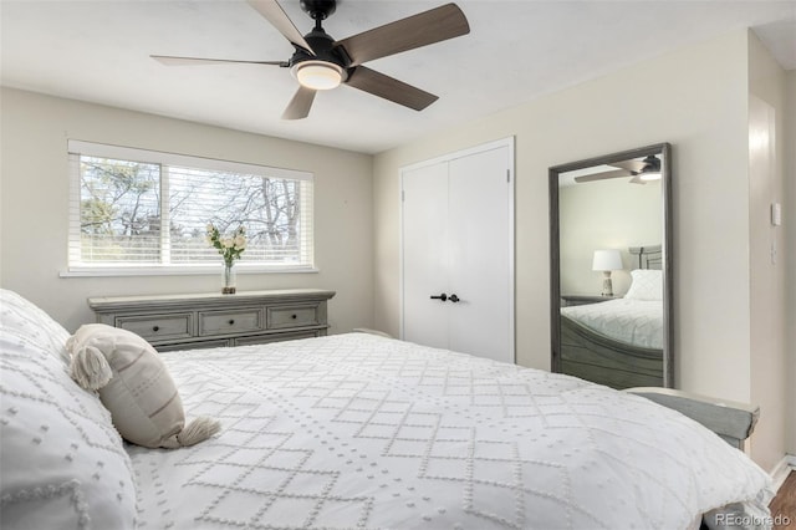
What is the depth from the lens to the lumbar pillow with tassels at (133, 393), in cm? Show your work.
Opposite edges: (80, 327), (186, 447)
Actual size parallel to the image plane: about 38.2 cm
Size in pixels = sqrt((186 - 80)^2 + (447 - 327)^2) = 160 px
Focal length: about 440 px
Distance = focal length * actual size / size in pixels = 440 * 38.2 / 160 = 105.0 cm
